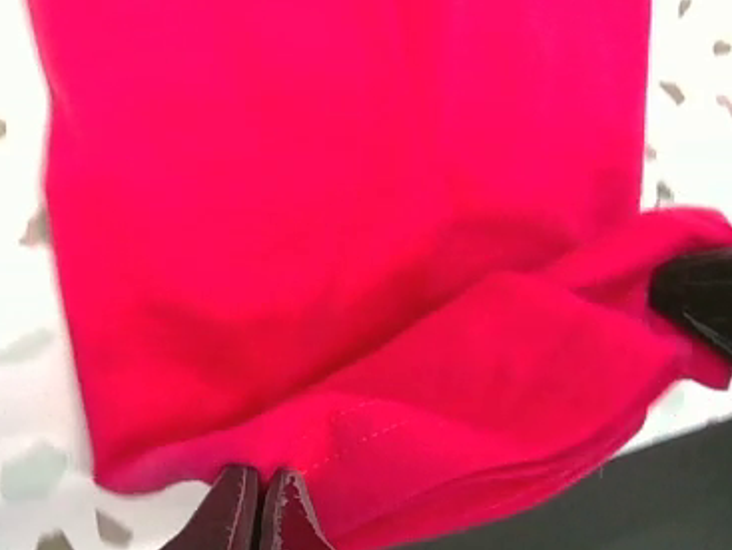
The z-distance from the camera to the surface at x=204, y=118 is 8.7 in.
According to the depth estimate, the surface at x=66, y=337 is 8.1 in from the camera.
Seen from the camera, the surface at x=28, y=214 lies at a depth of 7.9 in.
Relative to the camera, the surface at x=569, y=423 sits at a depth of 7.0 in.
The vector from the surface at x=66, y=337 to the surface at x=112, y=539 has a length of 2.4 in.
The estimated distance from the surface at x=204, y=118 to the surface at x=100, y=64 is 1.2 in.
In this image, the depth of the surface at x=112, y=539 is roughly 8.4 in.
